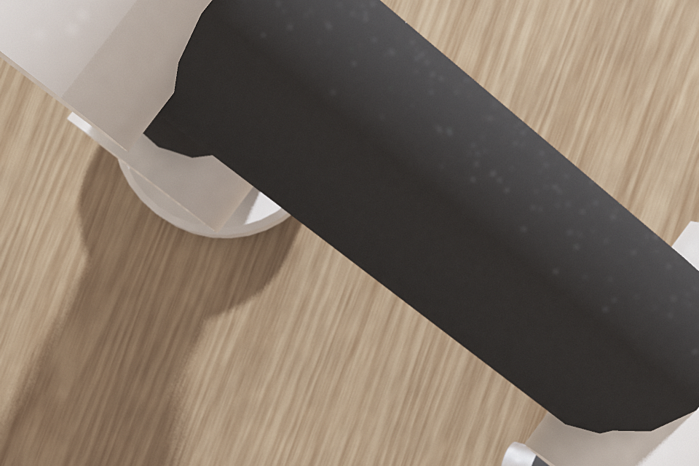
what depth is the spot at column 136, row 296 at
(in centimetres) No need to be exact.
About 102 centimeters

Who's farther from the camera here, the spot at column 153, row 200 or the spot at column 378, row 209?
The spot at column 153, row 200

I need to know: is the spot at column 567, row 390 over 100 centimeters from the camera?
No

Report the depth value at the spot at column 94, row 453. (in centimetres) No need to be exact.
About 102 centimeters

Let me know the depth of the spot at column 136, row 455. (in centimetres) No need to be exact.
About 102 centimeters

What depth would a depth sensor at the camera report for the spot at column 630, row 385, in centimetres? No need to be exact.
About 59 centimeters

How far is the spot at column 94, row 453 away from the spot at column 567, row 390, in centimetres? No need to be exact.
About 48 centimeters

